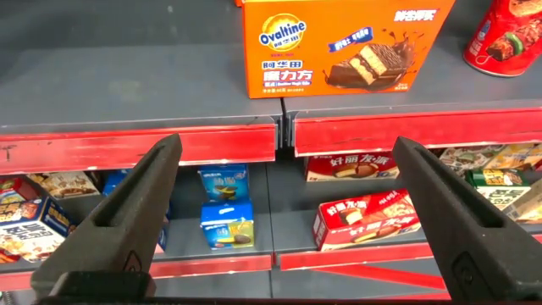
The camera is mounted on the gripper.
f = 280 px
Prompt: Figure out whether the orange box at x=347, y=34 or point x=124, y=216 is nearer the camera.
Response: point x=124, y=216

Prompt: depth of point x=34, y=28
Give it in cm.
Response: 37.4

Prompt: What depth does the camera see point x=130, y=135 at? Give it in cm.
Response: 27.2

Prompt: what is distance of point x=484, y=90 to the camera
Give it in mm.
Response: 306

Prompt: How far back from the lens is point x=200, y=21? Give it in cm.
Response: 40.6

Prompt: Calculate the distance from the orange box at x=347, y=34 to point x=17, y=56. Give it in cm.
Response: 38.4

